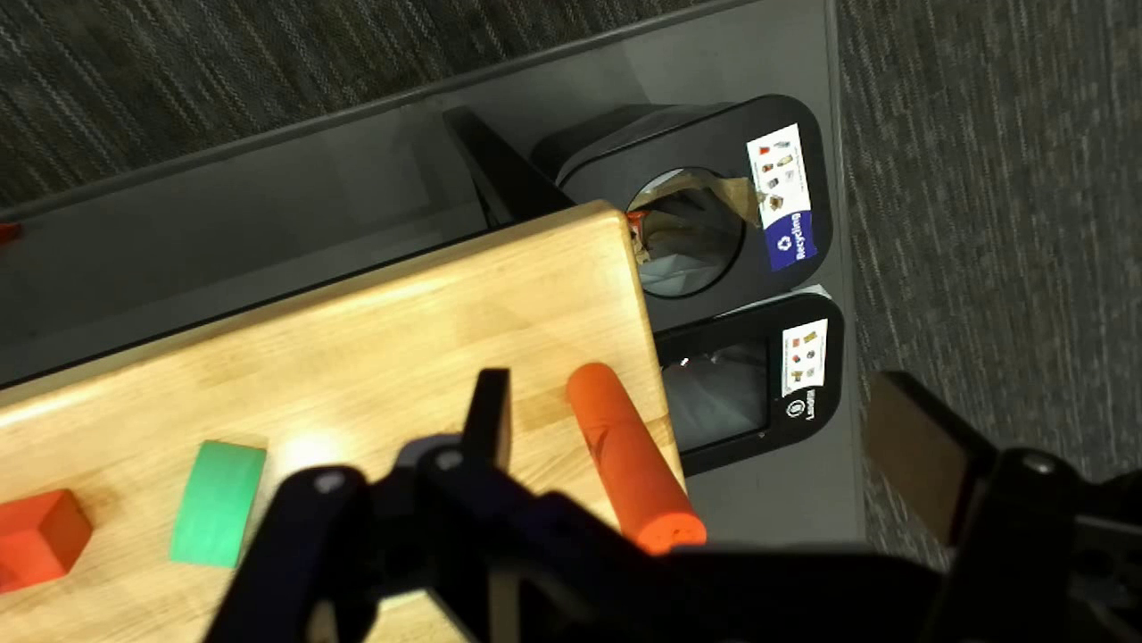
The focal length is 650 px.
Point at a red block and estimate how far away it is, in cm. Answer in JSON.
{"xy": [45, 537], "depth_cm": 36.1}
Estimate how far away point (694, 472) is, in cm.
115.6
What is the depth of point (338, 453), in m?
0.43
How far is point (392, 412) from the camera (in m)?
0.42
